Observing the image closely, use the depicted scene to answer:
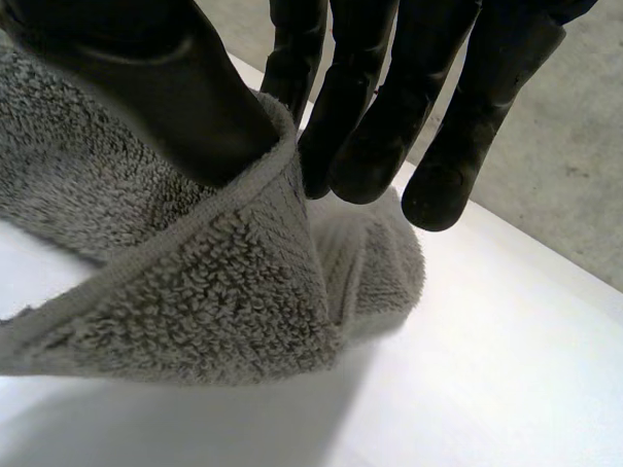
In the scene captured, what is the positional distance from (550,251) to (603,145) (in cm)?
15.7

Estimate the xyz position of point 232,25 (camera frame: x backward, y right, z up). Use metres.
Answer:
(-0.703, -0.139, 0.366)

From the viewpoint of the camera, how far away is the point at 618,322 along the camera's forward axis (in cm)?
48.1

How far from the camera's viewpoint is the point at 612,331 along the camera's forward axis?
0.456 m

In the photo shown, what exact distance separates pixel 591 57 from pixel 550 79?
50 millimetres

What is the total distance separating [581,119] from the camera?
546 mm

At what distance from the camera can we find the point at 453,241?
1.562 feet

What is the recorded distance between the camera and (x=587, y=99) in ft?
1.761

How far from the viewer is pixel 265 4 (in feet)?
2.196

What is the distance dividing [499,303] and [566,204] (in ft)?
0.890

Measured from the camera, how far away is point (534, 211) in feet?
1.969

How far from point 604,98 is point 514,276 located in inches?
10.88

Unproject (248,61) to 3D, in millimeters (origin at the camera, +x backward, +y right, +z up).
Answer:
(-709, -110, 304)

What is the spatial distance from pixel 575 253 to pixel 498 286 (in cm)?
24.5

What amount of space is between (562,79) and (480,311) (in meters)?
0.366

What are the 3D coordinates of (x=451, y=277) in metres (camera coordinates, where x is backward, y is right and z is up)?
(-0.412, 0.142, -0.044)

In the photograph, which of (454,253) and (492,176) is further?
(492,176)

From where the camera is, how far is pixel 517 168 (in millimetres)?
593

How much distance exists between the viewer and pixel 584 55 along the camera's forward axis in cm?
52.4
